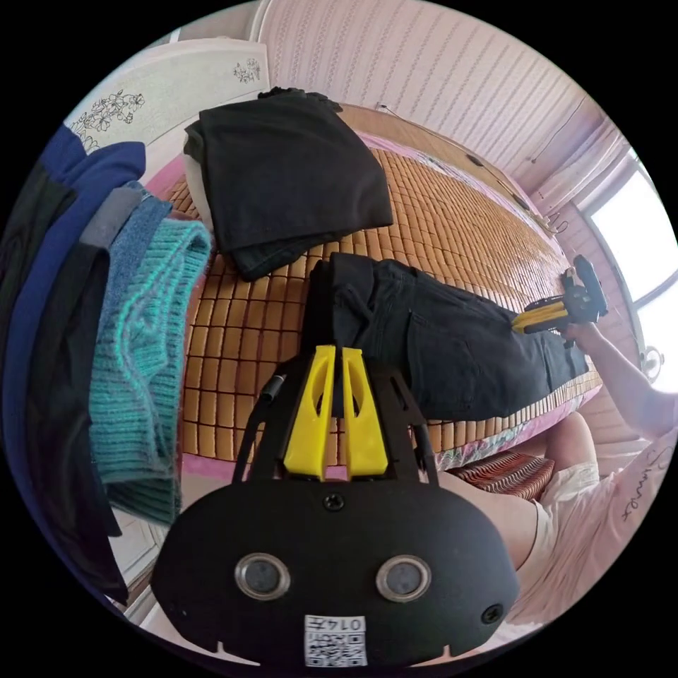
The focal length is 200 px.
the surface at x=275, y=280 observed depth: 27.3 cm
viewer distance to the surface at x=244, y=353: 23.7 cm
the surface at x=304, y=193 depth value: 19.1 cm
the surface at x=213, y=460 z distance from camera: 19.8 cm
